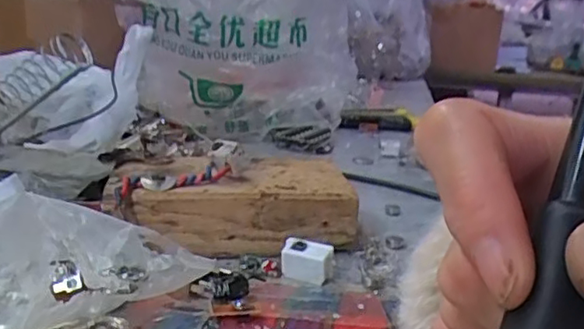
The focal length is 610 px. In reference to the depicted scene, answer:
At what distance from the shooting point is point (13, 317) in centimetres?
26.6

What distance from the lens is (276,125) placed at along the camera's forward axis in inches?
25.15

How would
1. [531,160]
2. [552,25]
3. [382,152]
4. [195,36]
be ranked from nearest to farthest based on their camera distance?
[531,160] → [195,36] → [382,152] → [552,25]

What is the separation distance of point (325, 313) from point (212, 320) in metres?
0.053

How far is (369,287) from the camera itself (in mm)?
323

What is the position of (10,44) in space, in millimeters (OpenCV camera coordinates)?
(-375, -160, 814)

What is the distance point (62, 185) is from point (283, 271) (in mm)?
187

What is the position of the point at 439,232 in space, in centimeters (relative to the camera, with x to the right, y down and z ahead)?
(5.1, 2.4, 21.2)

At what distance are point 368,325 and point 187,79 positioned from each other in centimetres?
36.9

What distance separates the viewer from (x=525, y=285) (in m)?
0.118

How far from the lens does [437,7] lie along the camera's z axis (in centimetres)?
152.7

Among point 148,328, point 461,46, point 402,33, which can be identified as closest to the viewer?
point 148,328

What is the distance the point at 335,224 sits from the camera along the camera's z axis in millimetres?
357

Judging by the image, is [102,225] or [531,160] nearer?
[531,160]

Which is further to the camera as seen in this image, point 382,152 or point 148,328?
point 382,152

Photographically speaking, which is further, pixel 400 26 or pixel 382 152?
pixel 400 26

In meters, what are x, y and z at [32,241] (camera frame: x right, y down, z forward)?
(-0.120, 0.035, 0.282)

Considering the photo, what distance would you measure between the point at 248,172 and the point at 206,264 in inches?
4.06

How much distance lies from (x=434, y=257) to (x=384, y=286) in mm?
118

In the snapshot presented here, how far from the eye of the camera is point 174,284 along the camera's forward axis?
0.267 meters

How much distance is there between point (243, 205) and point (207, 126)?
0.287 metres

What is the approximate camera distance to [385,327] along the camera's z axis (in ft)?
0.899

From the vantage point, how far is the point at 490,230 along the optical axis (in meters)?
0.123
